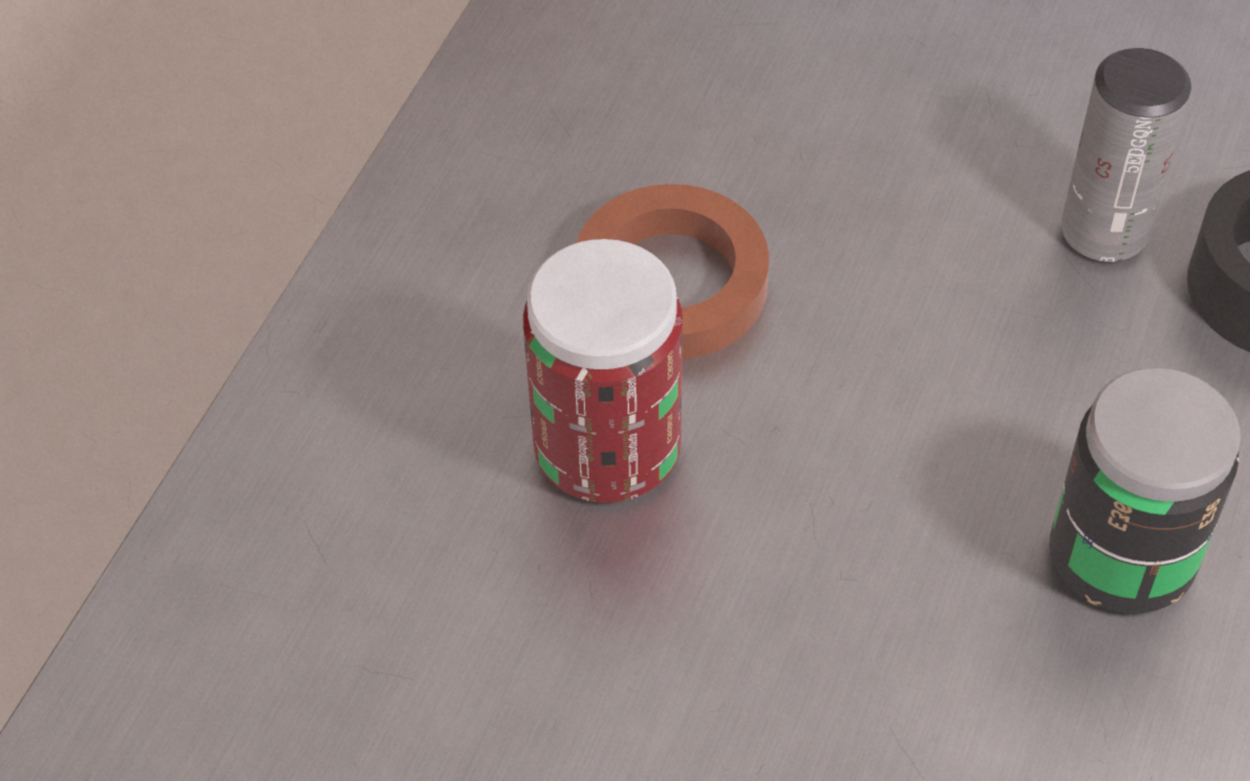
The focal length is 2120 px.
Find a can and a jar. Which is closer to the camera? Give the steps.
Can: at (1124, 153), depth ≈ 119.2 cm
Jar: at (1145, 489), depth ≈ 103.8 cm
Comparison: 103.8 < 119.2
Answer: jar
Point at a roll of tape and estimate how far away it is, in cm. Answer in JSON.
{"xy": [710, 227], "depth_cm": 127.3}
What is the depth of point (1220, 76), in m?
1.361
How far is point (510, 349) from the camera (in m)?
1.241
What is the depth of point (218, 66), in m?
2.264
